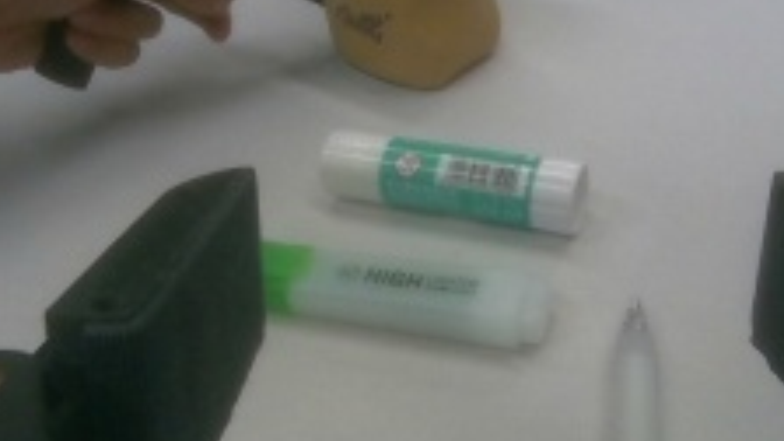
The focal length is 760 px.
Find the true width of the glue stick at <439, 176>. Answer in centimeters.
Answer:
2.5cm
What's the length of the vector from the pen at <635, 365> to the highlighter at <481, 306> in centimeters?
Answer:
4.7cm
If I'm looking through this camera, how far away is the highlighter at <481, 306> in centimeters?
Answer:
22.5cm
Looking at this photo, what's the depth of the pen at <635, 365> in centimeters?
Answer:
20.8cm
